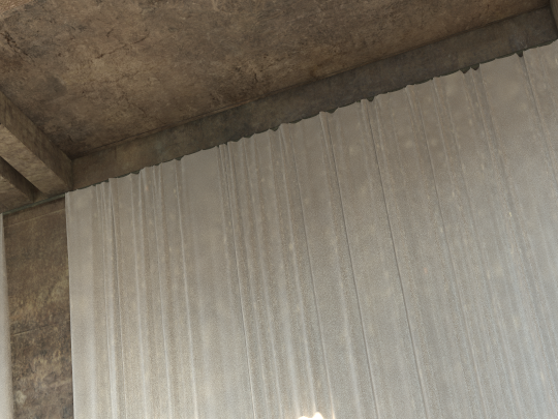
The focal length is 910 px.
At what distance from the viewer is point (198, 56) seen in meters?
12.7

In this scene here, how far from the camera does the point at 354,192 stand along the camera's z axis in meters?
12.2

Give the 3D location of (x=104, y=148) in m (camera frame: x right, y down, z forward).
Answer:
(-2.64, -0.90, 14.12)

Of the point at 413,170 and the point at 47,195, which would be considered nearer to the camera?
the point at 413,170

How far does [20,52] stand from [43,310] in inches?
141

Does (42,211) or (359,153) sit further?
(42,211)

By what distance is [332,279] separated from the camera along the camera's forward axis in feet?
38.4

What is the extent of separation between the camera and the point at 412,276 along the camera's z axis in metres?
11.4

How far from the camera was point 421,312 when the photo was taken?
11.1 metres

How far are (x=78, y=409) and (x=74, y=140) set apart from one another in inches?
162

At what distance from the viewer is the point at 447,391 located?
1053cm

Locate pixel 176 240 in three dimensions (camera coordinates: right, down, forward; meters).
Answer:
(-1.43, 0.43, 12.77)

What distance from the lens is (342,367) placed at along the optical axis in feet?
36.4

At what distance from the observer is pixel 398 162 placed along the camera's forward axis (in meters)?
12.2

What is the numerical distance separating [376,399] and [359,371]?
0.44 meters

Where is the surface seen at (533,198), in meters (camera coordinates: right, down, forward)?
(3.11, -0.12, 11.32)

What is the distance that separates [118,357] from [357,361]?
3347mm

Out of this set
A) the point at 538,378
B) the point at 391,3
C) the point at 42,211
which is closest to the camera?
the point at 538,378

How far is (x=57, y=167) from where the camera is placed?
13.7 m

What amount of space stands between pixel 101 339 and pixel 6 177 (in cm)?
294

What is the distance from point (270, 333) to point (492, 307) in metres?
2.80

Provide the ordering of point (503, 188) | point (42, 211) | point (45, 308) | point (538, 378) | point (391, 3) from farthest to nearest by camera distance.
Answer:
1. point (42, 211)
2. point (45, 308)
3. point (391, 3)
4. point (503, 188)
5. point (538, 378)

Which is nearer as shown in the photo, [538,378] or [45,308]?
[538,378]
